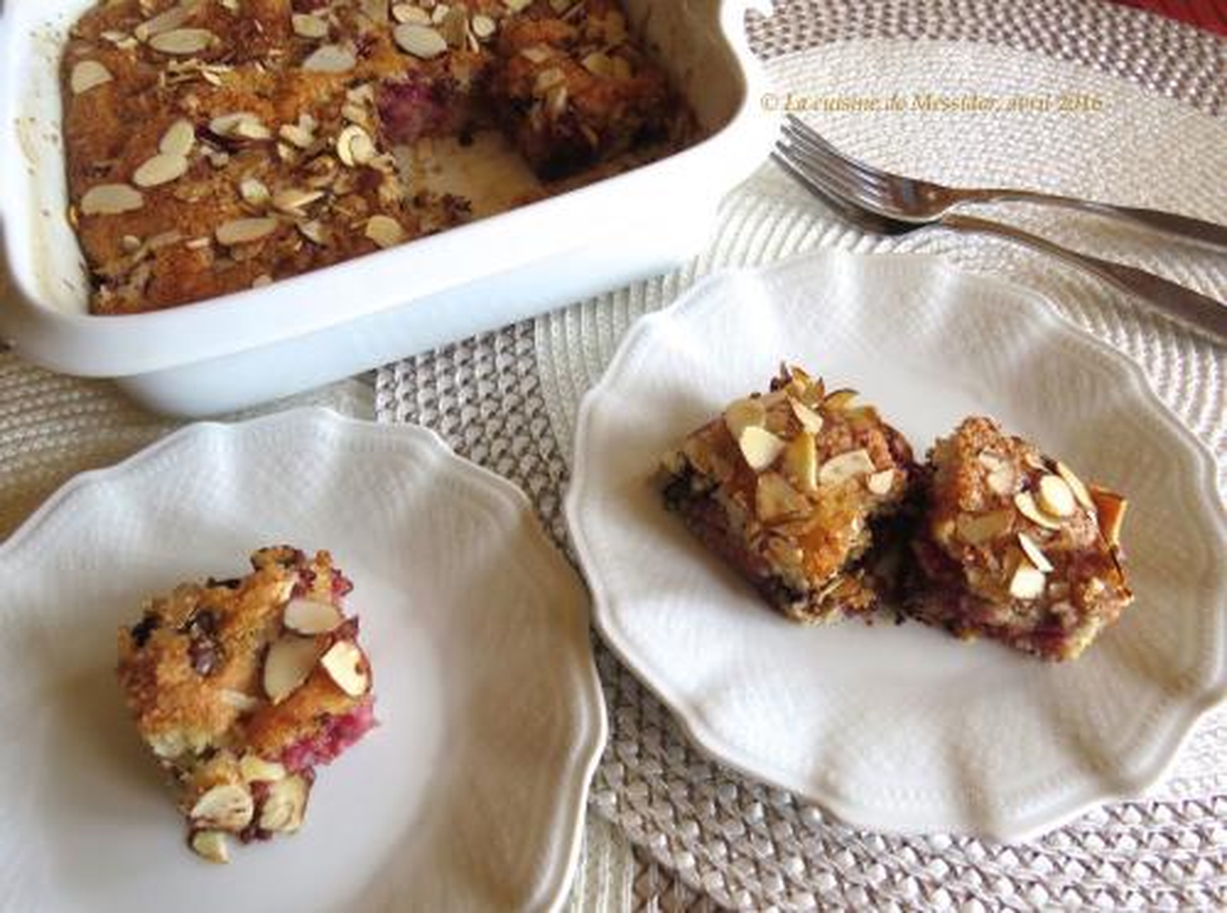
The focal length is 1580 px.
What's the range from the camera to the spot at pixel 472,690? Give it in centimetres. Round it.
39 centimetres

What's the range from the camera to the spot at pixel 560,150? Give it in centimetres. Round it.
50 centimetres

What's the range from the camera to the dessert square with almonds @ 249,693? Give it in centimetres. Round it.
37 centimetres

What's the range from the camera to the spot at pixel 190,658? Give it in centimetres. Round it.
37 centimetres

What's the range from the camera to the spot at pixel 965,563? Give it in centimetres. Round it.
39 centimetres

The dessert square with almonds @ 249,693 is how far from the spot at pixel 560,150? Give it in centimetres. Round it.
21 centimetres

